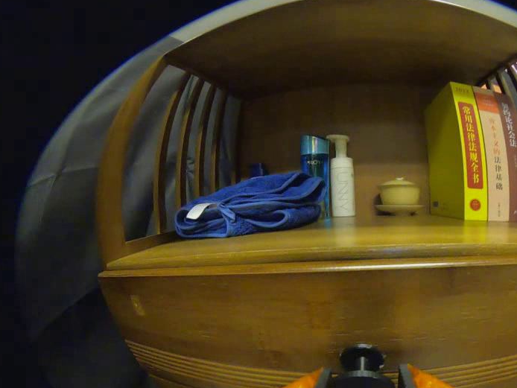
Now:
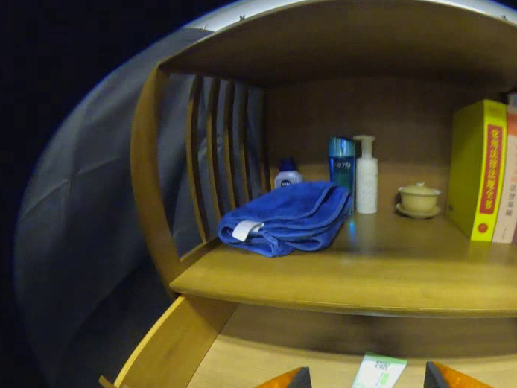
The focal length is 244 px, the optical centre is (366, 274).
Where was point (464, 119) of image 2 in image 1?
[435, 109]
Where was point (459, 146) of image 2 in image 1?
[434, 137]
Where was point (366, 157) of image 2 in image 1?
[340, 156]
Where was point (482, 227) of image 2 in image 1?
[474, 204]
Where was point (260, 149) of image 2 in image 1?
[232, 159]
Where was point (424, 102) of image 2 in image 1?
[394, 104]
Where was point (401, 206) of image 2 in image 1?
[382, 204]
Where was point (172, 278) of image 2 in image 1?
[111, 260]
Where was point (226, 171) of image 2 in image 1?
[195, 169]
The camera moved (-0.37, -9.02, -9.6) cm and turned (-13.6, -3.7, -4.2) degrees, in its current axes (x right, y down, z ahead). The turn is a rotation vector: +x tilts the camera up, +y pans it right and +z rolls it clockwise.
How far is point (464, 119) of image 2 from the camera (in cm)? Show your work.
Match in image 1: (435, 109)
Lens distortion: too large to triangulate
Estimated depth ≈ 35.3 cm
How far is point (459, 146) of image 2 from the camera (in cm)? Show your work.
Match in image 1: (434, 137)
Lens distortion: too large to triangulate
Estimated depth ≈ 40.9 cm
